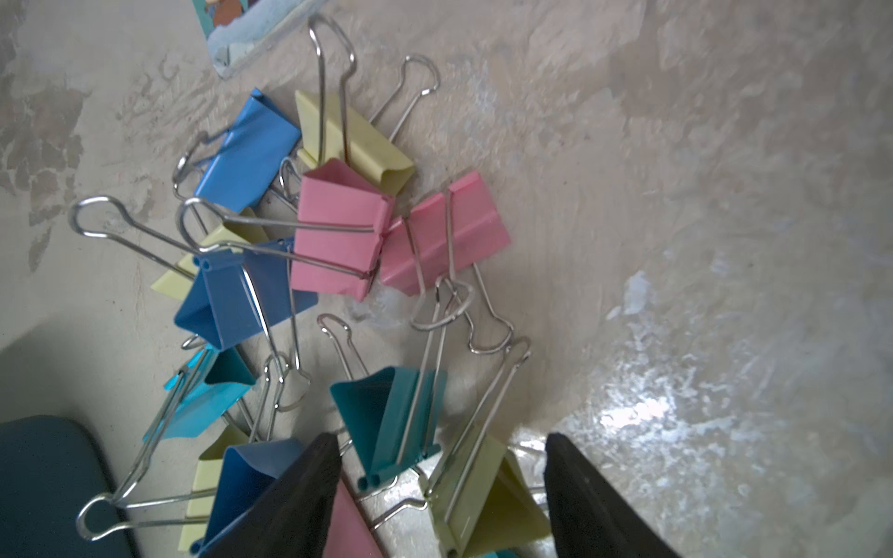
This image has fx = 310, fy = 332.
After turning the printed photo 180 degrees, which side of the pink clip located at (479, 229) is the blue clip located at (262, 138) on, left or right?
right

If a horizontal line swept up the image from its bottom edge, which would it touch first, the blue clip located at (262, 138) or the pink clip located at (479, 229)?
the pink clip

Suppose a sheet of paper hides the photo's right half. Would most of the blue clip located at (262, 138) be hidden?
no

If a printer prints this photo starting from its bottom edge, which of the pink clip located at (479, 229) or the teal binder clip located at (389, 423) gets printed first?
the teal binder clip

